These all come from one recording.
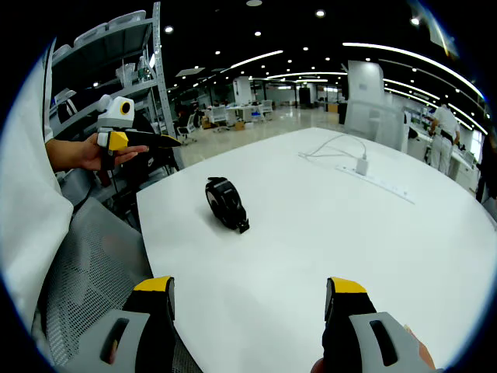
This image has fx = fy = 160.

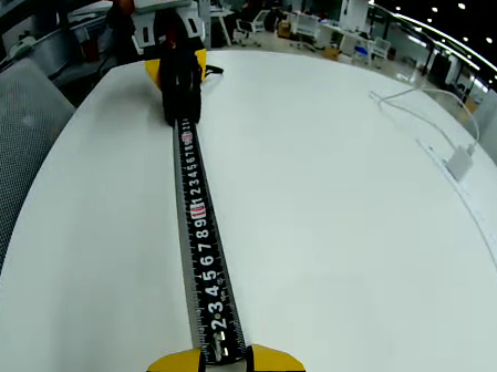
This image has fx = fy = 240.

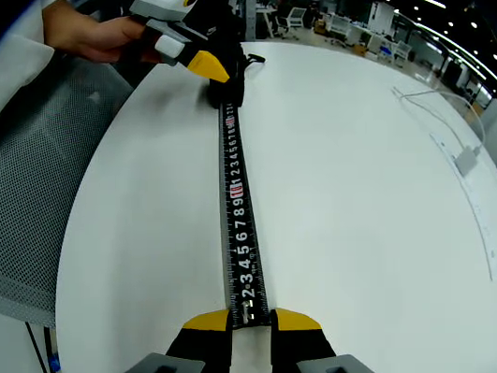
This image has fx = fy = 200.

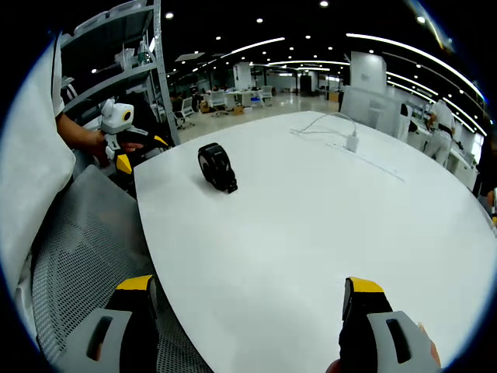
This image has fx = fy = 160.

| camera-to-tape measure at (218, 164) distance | 0.31 metres. |
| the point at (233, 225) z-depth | 0.26 metres. |
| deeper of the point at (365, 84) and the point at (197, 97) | The point at (197, 97). |
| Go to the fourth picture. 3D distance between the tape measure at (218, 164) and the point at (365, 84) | 4.69 metres. |
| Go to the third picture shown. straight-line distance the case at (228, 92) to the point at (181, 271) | 0.21 metres. |
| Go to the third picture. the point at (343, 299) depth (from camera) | 0.12 metres. |
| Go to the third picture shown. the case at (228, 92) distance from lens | 0.23 metres. |
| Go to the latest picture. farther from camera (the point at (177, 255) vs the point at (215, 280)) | The point at (177, 255). |
